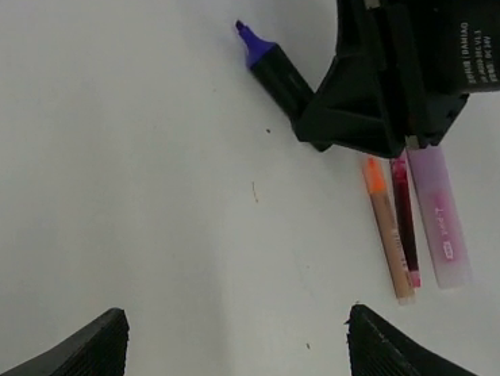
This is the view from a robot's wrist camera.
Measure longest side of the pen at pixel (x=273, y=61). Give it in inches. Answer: 2.8 inches
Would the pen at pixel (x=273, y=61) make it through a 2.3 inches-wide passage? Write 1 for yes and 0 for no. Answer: 1
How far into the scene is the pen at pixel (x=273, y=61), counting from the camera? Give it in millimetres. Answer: 336 millimetres
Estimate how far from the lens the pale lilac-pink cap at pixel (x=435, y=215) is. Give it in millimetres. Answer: 387 millimetres
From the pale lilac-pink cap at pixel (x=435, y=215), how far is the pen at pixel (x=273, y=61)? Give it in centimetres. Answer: 16.3 centimetres
